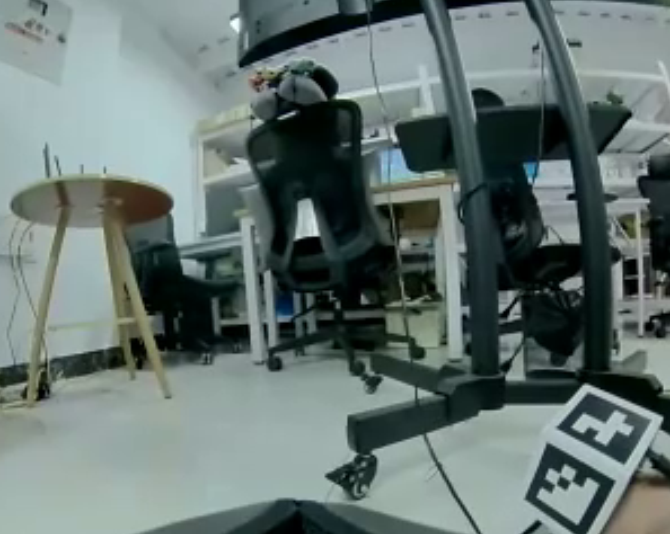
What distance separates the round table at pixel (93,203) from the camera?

I'd say 40.7 inches.

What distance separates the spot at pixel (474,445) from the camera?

I'd say 21.8 inches.

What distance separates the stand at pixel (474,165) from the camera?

I'd say 23.2 inches.

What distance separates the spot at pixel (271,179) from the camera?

I'd say 57.6 inches.

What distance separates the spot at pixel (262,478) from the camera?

I'd say 18.3 inches.

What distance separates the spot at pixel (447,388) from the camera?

I'd say 19.9 inches.

